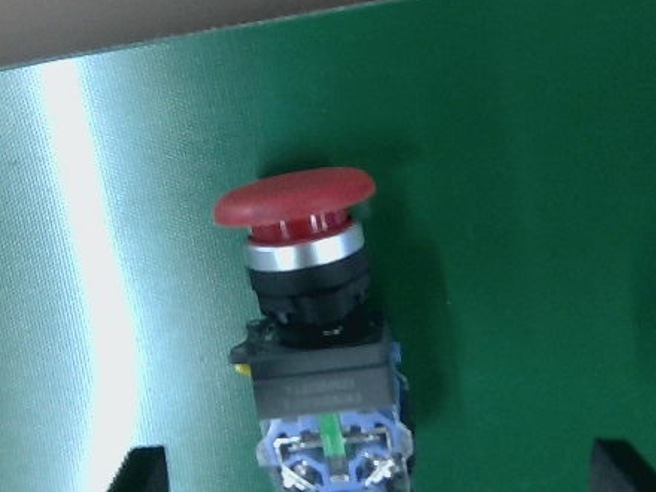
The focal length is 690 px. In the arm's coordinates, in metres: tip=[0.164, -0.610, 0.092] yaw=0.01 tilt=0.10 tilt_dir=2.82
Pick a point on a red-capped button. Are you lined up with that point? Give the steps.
Red-capped button: at (313, 352)
Spot straight below the gripper: (375, 442)
Error right in the image ≈ -0.014 m
Error up in the image ≈ 0.023 m
Image right, in the arm's axes = (cos(yaw), sin(yaw)) = (cos(0.01), sin(0.01)) = (1.000, 0.010)
Image up, in the arm's axes = (-sin(yaw), cos(yaw)) = (-0.010, 1.000)
Move = error right * image right + error up * image up = -0.014 * (1.000, 0.010) + 0.023 * (-0.010, 1.000) = (-0.014, 0.023) m
Target = tip + move = (0.164, -0.610) + (-0.014, 0.023) = (0.150, -0.587) m
Length of the move = sqrt((-0.014)^2 + 0.023^2) = 0.027 m
Lined up (within 0.02 m)? 0.027 >= 0.02, so no
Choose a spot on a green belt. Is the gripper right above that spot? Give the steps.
Green belt: at (589, 148)
Spot straight below the gripper: (375, 442)
Error right in the image ≈ 0.057 m
Error up in the image ≈ 0.070 m
Image right, in the arm's axes = (cos(yaw), sin(yaw)) = (cos(0.01), sin(0.01)) = (1.000, 0.010)
Image up, in the arm's axes = (-sin(yaw), cos(yaw)) = (-0.010, 1.000)
Move = error right * image right + error up * image up = 0.057 * (1.000, 0.010) + 0.070 * (-0.010, 1.000) = (0.056, 0.071) m
Target = tip + move = (0.164, -0.610) + (0.056, 0.071) = (0.220, -0.539) m
Length of the move = sqrt(0.056^2 + 0.071^2) = 0.090 m
Lined up (within 0.02 m)? 0.090 >= 0.02, so no
